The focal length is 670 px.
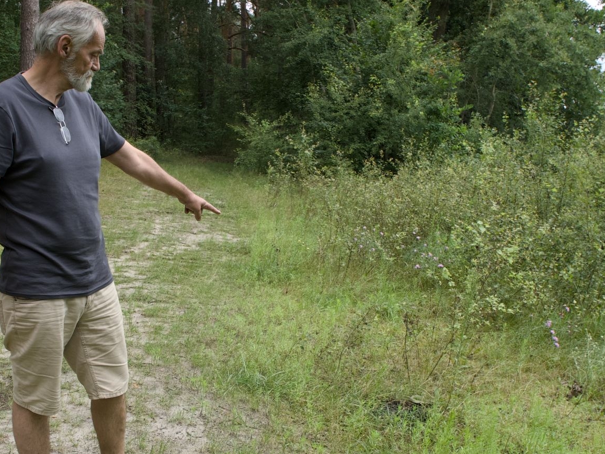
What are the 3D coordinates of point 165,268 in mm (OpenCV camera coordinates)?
(-1588, 482, 7638)

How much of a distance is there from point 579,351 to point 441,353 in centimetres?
138

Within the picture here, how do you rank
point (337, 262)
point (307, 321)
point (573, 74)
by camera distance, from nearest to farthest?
point (307, 321)
point (337, 262)
point (573, 74)

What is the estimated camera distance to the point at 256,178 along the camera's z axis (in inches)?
707

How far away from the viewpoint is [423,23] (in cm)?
1836

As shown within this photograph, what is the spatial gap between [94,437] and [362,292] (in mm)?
3688

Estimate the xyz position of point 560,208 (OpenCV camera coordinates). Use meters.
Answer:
(2.72, -0.19, 7.37)

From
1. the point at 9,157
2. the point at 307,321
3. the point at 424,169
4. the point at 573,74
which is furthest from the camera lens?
the point at 573,74

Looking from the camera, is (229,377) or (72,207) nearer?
(72,207)

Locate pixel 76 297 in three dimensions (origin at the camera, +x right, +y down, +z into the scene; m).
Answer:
(-0.90, 0.28, 2.58)

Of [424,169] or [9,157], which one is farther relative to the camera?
[424,169]

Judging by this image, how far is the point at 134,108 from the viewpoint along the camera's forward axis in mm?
23806

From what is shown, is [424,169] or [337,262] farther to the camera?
[424,169]

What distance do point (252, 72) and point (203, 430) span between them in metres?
21.9

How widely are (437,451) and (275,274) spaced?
3954mm

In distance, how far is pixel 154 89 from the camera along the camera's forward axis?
27.1m

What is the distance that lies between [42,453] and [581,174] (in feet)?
22.0

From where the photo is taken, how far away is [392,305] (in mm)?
6205

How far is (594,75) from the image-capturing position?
68.1ft

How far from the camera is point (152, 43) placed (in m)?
26.3

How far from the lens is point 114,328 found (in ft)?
9.07

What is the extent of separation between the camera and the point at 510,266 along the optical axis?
20.1 feet

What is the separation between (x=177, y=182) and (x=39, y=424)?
1.28 metres
